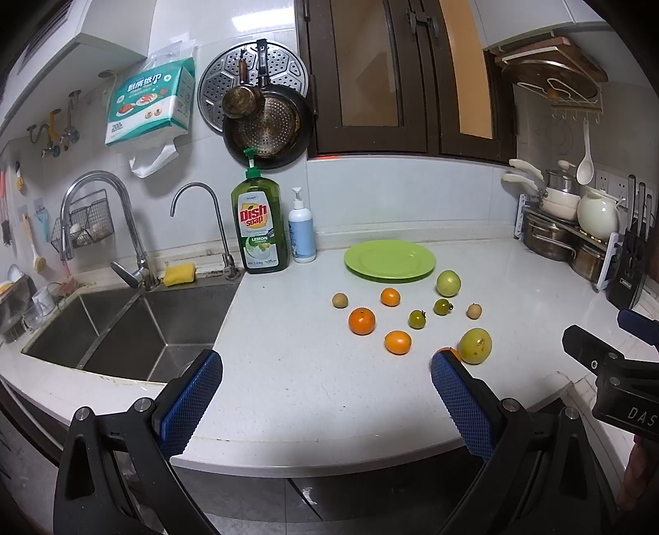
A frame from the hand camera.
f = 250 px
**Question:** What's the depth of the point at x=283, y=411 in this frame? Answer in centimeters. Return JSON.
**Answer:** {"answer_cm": 26.6}

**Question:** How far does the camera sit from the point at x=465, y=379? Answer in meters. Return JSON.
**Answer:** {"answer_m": 0.082}

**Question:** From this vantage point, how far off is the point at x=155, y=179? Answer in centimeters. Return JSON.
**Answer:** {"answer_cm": 56.7}

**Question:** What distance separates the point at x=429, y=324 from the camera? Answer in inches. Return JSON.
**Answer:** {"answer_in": 15.2}

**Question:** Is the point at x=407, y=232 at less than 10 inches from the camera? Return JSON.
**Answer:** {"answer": false}

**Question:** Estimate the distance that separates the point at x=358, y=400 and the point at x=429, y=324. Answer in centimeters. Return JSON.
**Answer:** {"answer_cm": 18.4}

